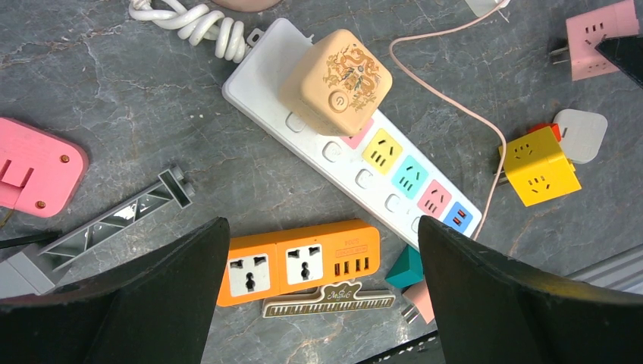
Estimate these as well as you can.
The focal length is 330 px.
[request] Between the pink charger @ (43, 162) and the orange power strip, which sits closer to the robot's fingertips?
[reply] orange power strip
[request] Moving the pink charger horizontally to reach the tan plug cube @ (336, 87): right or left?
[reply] right
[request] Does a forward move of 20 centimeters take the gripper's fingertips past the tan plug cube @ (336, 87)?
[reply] Yes
